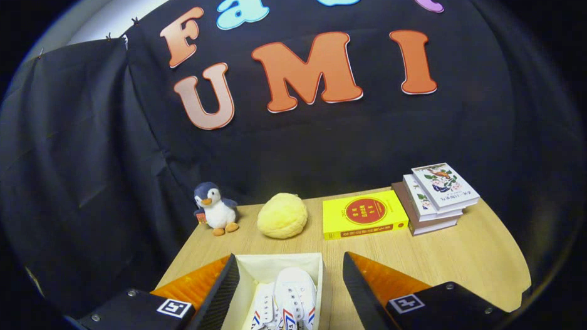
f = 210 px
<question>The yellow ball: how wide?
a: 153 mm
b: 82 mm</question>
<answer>a: 153 mm</answer>
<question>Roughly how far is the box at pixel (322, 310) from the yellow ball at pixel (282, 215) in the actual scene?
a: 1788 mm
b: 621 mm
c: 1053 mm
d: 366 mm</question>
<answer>d: 366 mm</answer>
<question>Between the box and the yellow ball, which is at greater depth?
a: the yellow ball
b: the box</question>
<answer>a: the yellow ball</answer>
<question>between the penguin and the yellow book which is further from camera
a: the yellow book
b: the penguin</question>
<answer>b: the penguin</answer>
